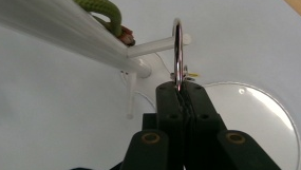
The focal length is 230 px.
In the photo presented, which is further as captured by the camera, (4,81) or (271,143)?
(4,81)

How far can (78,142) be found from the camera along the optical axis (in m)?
0.32

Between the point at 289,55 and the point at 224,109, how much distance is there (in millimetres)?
106

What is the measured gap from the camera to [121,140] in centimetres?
30.9

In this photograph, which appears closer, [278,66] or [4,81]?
[278,66]

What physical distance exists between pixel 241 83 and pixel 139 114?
13.6 cm

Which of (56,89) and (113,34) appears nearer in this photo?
(113,34)

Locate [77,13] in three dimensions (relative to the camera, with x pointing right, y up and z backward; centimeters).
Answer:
(-2.8, 2.8, -9.0)

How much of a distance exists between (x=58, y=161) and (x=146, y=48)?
0.25 metres

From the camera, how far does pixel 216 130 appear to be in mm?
81

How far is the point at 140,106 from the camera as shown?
1.004ft

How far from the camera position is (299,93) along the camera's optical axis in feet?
0.90

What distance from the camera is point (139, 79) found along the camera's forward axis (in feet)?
0.97

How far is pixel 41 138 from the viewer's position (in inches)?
12.88

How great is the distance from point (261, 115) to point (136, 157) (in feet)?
0.83

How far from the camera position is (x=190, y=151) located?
83mm

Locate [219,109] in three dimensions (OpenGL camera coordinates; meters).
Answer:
(0.085, -0.030, -0.281)
